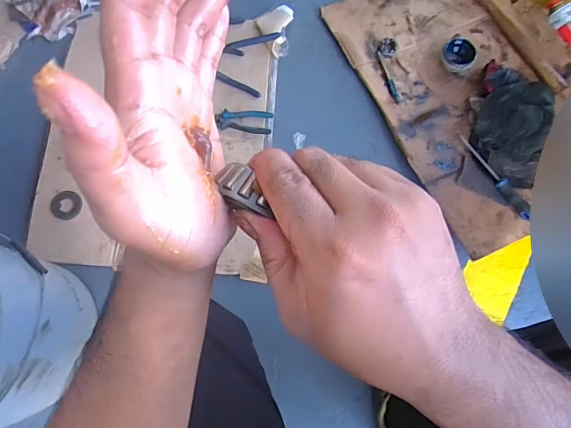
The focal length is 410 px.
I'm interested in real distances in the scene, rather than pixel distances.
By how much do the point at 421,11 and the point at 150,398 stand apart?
1.039m

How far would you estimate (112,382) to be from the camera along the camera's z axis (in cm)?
21.2

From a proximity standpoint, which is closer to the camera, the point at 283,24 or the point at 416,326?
the point at 416,326

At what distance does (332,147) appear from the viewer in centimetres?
87.9

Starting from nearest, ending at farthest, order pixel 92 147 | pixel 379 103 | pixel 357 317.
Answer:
1. pixel 92 147
2. pixel 357 317
3. pixel 379 103

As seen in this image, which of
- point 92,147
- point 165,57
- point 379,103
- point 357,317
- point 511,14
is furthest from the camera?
point 511,14

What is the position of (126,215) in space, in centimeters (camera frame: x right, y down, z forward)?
(-5.9, 0.1, 15.2)

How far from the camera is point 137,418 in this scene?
0.721 feet

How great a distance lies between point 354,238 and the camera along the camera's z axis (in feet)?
0.539

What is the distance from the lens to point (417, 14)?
3.212 ft

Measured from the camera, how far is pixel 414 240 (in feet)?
0.572

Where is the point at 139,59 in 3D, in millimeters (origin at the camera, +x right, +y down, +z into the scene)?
(-63, -66, 175)

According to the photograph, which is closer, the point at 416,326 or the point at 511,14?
the point at 416,326

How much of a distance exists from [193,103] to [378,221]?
117 mm

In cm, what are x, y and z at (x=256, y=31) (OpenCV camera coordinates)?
(-6.8, -42.2, 94.2)

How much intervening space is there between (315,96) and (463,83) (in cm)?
33.2

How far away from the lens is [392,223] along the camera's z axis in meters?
0.168

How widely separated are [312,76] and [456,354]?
0.822m

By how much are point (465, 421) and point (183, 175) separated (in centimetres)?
16.6

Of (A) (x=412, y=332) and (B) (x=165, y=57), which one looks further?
(B) (x=165, y=57)

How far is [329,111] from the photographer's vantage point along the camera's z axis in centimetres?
89.3

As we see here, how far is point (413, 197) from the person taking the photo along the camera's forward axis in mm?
182

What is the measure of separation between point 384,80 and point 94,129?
86.5cm
